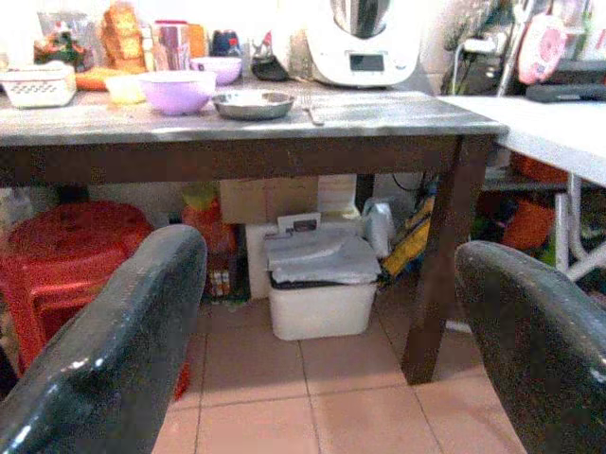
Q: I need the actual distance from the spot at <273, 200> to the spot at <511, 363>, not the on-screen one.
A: 1131 mm.
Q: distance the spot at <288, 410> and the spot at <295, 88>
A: 833 mm.
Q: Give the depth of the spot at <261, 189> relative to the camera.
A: 1165 mm.
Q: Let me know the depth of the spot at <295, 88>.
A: 1012 mm.
